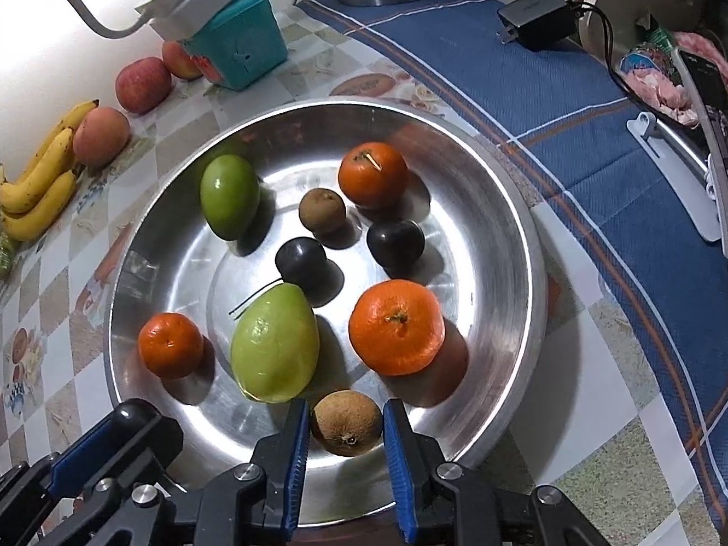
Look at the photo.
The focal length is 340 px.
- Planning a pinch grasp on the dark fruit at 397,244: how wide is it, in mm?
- 27mm
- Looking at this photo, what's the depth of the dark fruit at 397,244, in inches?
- 5.9in
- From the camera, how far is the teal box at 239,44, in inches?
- 8.2in
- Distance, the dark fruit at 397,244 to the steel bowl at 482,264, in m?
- 0.042m
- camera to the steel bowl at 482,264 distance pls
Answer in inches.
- 5.8in
